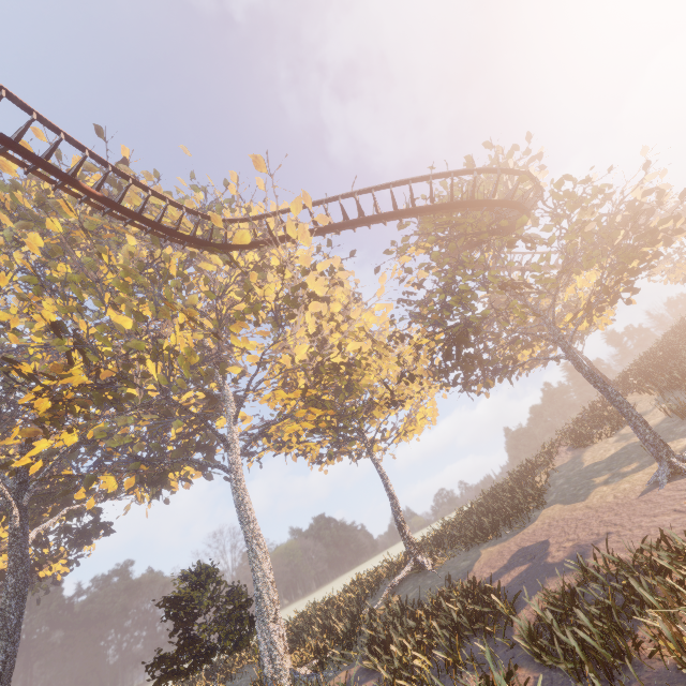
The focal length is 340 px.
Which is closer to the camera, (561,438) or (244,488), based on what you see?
(244,488)

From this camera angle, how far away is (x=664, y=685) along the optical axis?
6.20 metres

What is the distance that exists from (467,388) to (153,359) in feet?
62.1

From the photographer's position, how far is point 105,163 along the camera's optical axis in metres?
14.1

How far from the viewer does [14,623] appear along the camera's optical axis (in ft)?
57.1

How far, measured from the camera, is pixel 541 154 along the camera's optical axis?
2233 centimetres

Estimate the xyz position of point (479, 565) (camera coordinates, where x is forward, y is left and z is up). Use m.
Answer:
(17.42, -6.94, -11.30)

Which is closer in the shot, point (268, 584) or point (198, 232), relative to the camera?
point (268, 584)

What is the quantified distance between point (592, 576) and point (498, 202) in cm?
1479

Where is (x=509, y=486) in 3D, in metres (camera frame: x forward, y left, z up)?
(26.22, -12.74, -10.94)

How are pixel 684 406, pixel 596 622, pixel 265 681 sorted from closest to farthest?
1. pixel 596 622
2. pixel 265 681
3. pixel 684 406

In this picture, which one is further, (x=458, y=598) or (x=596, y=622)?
(x=458, y=598)

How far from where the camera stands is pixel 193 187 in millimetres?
22562

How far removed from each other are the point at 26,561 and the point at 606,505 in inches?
1192

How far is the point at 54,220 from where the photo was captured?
19.0m

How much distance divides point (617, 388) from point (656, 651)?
28565 millimetres

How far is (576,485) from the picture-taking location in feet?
66.0

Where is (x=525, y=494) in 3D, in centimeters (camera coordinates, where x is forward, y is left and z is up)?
(2323, -1238, -1027)

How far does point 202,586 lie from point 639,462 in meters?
22.9

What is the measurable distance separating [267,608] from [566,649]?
13.1m

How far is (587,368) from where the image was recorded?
58.4 feet

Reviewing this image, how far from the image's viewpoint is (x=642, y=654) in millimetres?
7102

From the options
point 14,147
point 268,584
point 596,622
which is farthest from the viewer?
point 268,584
